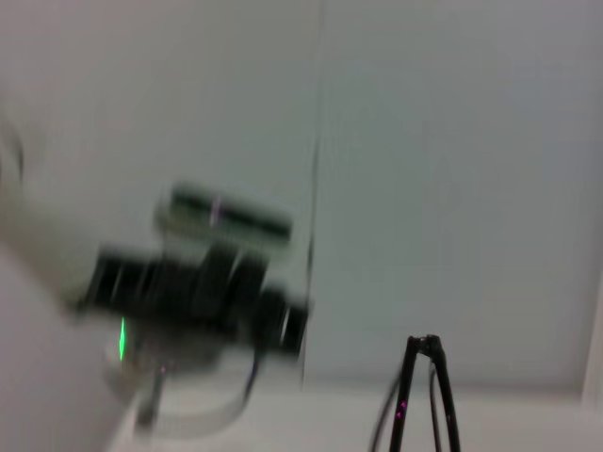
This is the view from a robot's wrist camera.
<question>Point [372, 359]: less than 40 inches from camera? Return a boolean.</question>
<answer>true</answer>
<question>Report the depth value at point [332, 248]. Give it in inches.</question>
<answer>26 inches</answer>
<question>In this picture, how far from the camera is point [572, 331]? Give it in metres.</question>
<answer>0.70 metres</answer>
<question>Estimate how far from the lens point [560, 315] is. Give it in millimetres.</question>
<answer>695 millimetres</answer>
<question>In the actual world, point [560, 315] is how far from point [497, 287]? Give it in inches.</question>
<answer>3 inches</answer>
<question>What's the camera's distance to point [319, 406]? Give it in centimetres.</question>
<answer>62 centimetres</answer>
